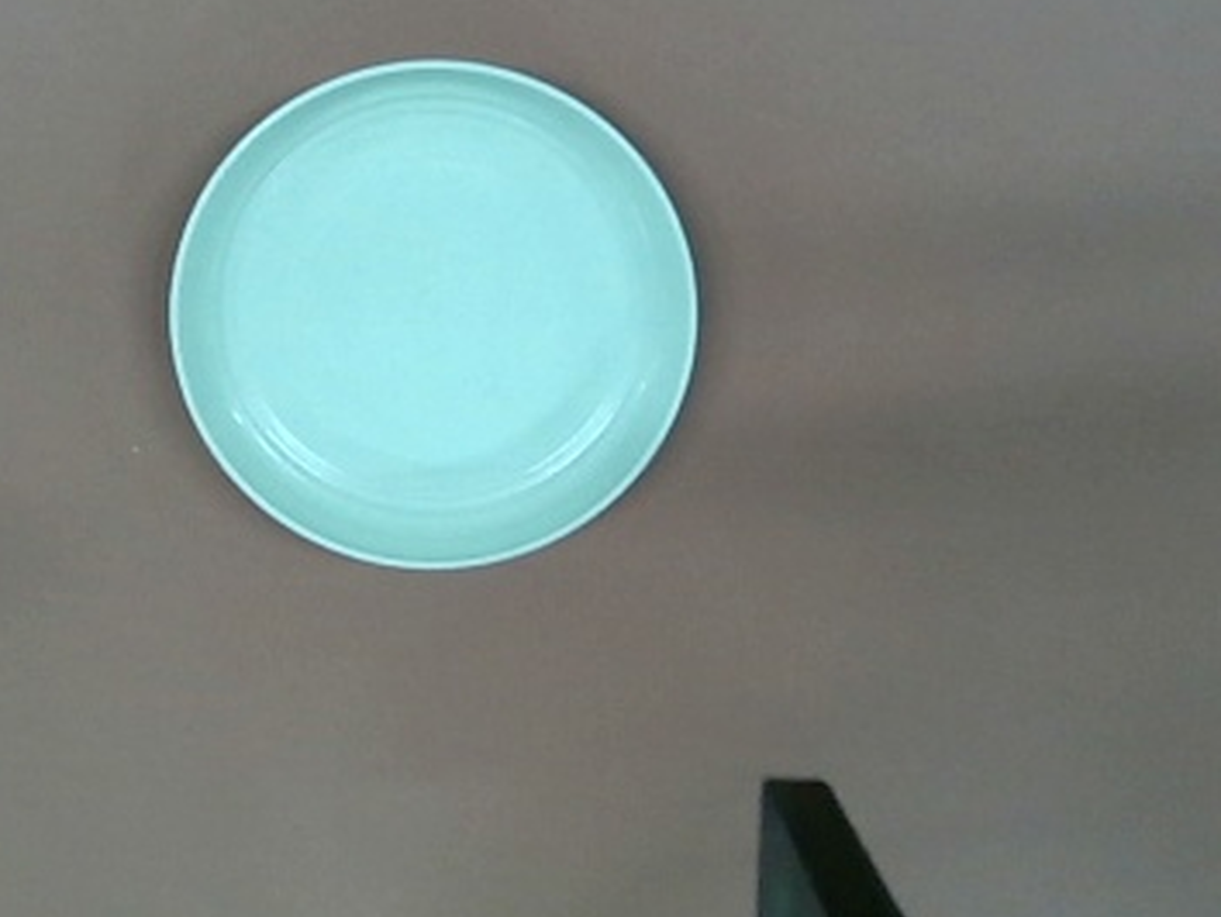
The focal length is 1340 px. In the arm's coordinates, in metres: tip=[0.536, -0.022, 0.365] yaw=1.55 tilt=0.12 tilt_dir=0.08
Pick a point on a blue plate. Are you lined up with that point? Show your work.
Blue plate: pixel (432, 301)
Going straight down, the gripper lands at: (417, 262)
Error right in the image ≈ 0.005 m
Error up in the image ≈ -0.016 m
Image right, in the arm's axes = (cos(yaw), sin(yaw)) = (cos(1.55), sin(1.55)) = (0.021, 1.000)
Image up, in the arm's axes = (-sin(yaw), cos(yaw)) = (-1.000, 0.021)
Move = error right × image right + error up × image up = 0.005 × (0.021, 1.000) + (-0.016) × (-1.000, 0.021) = (0.016, 0.005) m
Target = tip + move = (0.536, -0.022) + (0.016, 0.005) = (0.552, -0.017) m
Distance to move = √(0.016² + 0.005²) = 0.017 m
Lined up (within 0.02 m)? 0.017 < 0.02, so yes
